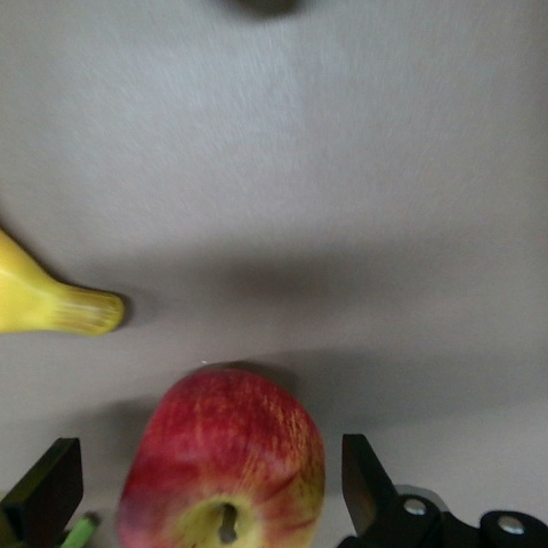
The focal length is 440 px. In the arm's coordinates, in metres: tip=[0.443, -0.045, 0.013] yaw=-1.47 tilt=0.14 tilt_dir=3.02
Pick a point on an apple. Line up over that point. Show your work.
Apple: at (227, 473)
Going straight down, the gripper lands at: (214, 446)
Gap right in the image ≈ 0.007 m
Gap up in the image ≈ 0.013 m, after correcting for the viewing angle (in raw pixels, the point is below the landing spot)
Image right, in the arm's axes = (cos(yaw), sin(yaw)) = (cos(-1.47), sin(-1.47)) = (0.101, -0.995)
Image up, in the arm's axes = (-sin(yaw), cos(yaw)) = (0.995, 0.101)
Move = gap right * image right + gap up * image up = 0.007 * (0.101, -0.995) + 0.013 * (0.995, 0.101) = (0.014, -0.006) m
Goal = tip + move = (0.443, -0.045) + (0.014, -0.006) = (0.457, -0.051) m
Length of the move = sqrt(0.014^2 + (-0.006)^2) = 0.015 m
Already lined up (within 0.02 m)? 0.015 < 0.02, so yes
